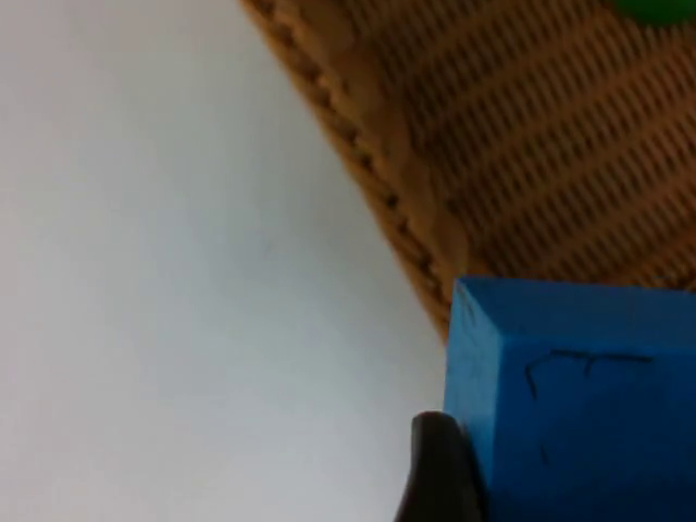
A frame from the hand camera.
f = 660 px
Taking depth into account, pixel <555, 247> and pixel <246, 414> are 0.151 m apart.
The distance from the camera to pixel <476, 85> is 0.269 m.
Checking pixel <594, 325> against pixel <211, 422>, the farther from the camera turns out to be pixel <211, 422>.
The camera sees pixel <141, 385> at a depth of 0.293 m.
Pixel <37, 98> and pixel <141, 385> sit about 0.131 m from each other.
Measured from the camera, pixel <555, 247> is 0.274 m away.
